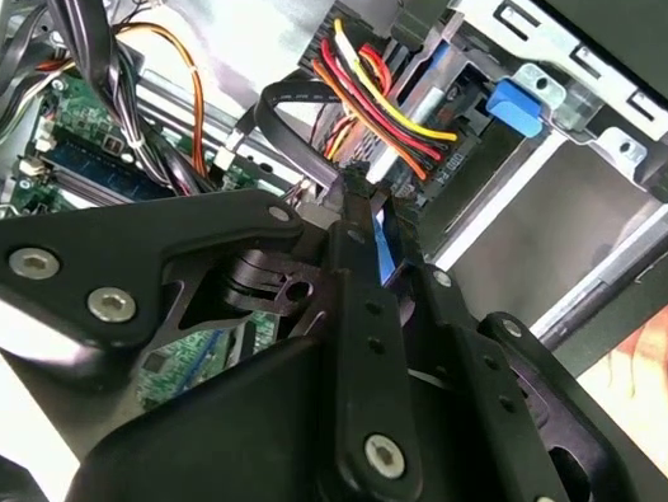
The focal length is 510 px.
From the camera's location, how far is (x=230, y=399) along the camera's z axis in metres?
0.070

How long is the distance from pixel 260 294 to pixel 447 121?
87mm

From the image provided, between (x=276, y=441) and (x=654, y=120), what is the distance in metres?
0.137

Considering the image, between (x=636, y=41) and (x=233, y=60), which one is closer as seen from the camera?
(x=636, y=41)

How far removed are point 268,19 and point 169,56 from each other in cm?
6.1

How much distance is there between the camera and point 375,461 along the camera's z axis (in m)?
0.062

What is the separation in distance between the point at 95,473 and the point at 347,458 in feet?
0.093

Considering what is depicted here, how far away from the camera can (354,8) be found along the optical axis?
0.276 metres

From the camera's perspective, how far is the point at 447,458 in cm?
7.7

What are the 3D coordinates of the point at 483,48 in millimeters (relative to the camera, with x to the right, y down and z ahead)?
(45, -61, 150)

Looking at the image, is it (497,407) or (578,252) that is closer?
(497,407)

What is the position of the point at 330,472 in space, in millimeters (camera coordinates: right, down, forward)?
(0, 27, 61)

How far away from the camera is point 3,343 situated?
65mm

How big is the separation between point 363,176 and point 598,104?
0.249 ft

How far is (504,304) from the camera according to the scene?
23.5cm

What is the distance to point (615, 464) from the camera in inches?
3.48

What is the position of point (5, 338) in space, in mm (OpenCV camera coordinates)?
(-43, 11, 65)

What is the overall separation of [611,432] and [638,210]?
0.365 ft

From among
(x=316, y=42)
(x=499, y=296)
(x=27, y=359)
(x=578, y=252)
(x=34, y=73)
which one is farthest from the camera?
(x=34, y=73)

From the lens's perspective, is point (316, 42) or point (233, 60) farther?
point (233, 60)

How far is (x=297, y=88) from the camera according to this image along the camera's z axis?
0.577ft

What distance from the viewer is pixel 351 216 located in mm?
128

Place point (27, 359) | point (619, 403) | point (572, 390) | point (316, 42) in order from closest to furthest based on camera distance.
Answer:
point (27, 359) < point (572, 390) < point (316, 42) < point (619, 403)
